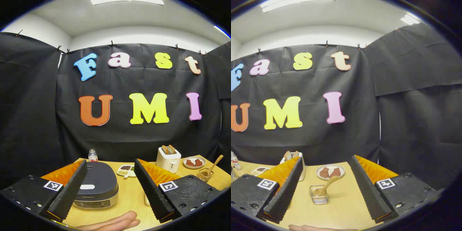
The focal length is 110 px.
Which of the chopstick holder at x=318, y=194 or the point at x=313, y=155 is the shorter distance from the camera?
The chopstick holder at x=318, y=194
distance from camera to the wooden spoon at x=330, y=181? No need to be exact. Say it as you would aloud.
Three hundred thirty-eight millimetres
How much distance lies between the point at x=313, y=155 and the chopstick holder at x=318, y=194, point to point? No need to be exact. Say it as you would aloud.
Five hundred twenty-six millimetres
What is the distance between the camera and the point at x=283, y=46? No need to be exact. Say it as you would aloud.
Seven hundred sixty-one millimetres
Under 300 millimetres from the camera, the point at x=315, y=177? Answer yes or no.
No
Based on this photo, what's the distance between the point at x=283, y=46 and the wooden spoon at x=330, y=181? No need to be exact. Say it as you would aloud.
One thousand four hundred twenty-nine millimetres
